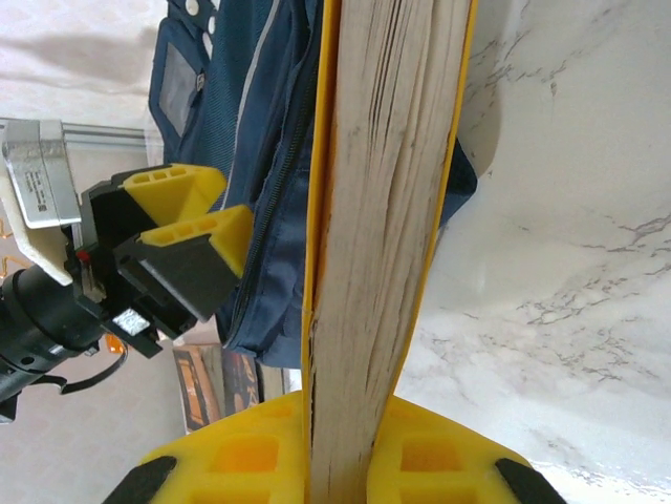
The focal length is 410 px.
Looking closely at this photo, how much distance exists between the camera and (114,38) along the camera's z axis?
2.034ft

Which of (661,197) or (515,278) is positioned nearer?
(661,197)

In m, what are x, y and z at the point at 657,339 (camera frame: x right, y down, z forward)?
(0.117, 0.031, 0.148)

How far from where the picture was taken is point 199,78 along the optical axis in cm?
40.3

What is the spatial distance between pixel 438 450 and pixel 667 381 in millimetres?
128

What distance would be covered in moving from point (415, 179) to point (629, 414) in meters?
0.161

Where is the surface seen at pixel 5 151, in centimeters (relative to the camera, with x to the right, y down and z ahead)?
(-14.1, -4.4, 17.5)

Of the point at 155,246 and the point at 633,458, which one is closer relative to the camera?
the point at 633,458

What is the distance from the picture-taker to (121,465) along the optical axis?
75.9cm

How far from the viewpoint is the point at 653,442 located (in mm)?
152

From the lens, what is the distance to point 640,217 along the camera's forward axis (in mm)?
150

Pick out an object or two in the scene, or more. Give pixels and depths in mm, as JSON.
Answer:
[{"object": "yellow book", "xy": [383, 210], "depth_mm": 56}]

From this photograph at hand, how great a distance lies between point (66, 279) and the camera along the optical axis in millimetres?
221

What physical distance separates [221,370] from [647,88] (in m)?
0.507

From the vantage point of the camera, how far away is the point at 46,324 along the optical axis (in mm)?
227

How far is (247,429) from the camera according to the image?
0.072 metres

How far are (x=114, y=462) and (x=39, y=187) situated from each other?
2.469 feet

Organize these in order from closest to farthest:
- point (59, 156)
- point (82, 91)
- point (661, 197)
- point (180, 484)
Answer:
point (180, 484) < point (661, 197) < point (59, 156) < point (82, 91)
